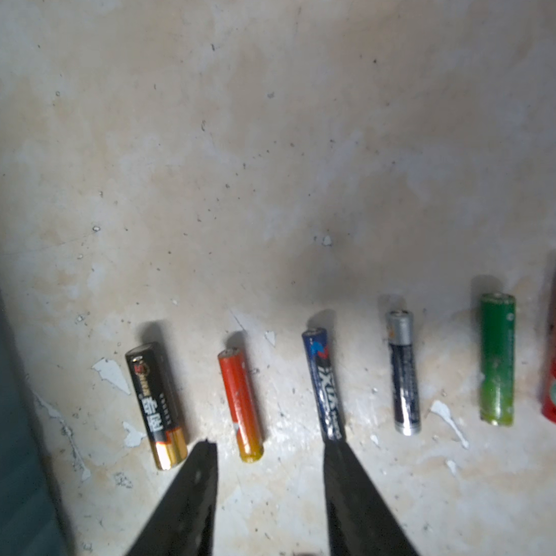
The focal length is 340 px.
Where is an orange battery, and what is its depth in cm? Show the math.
Location: (233, 356)
Edge pixels: (229, 348), (254, 461)
Apparent size = √((254 - 229)² + (461 - 348)²) = 116 px
Physical size ≈ 4.5 cm
Distance from the camera = focal length × physical size / apparent size = 340 × 4.5 / 116 = 13.2 cm
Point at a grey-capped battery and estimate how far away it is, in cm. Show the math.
Location: (398, 318)
Edge pixels: (398, 310), (408, 435)
Apparent size = √((408 - 398)² + (435 - 310)²) = 125 px
Physical size ≈ 4.3 cm
Distance from the camera = focal length × physical size / apparent size = 340 × 4.3 / 125 = 11.7 cm
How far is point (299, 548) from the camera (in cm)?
15.0
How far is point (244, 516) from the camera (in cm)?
15.4
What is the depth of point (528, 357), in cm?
12.4
